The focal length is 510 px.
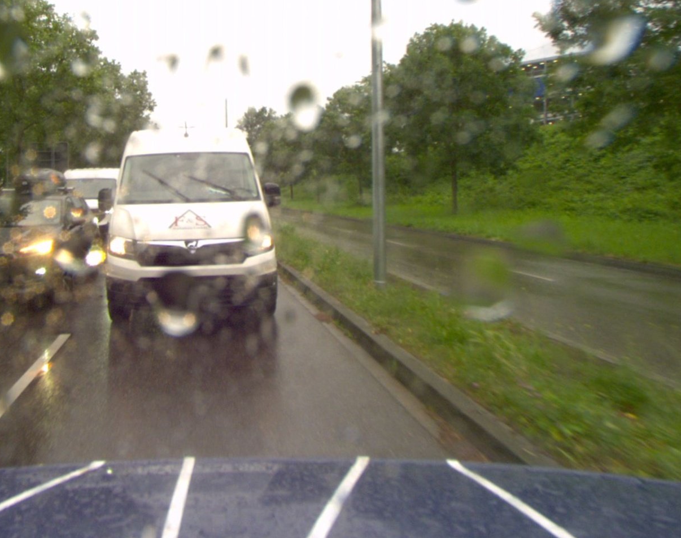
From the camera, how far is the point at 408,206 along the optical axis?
121 ft

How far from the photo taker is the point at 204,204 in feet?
20.0

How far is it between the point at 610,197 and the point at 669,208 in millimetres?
3786

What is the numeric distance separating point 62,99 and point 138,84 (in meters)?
24.6

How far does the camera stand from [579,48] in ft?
52.1

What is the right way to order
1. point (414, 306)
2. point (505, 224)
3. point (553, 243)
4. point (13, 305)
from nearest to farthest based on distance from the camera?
point (13, 305), point (414, 306), point (553, 243), point (505, 224)

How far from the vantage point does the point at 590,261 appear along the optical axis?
48.7ft

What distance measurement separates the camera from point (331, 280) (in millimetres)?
8566

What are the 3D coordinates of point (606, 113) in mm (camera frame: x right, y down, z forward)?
(6744, -4317, 16143)

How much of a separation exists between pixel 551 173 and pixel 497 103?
6879 millimetres

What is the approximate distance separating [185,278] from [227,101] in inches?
1179

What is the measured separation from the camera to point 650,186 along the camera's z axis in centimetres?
2591

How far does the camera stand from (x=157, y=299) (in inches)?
199

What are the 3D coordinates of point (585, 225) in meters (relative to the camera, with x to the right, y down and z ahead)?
(8.10, -1.71, 21.59)

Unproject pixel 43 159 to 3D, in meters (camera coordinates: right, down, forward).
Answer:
(-19.64, -7.00, 29.80)

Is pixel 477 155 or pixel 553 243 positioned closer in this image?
pixel 553 243

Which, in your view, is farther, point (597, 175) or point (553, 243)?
point (597, 175)

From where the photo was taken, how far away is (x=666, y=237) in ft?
58.4

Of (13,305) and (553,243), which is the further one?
(553,243)

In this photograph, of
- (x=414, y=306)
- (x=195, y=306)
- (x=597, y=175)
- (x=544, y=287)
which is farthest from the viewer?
(x=597, y=175)

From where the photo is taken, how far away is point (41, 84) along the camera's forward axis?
2025 centimetres

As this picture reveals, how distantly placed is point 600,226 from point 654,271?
28.3ft

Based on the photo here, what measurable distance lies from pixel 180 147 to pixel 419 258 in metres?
8.65
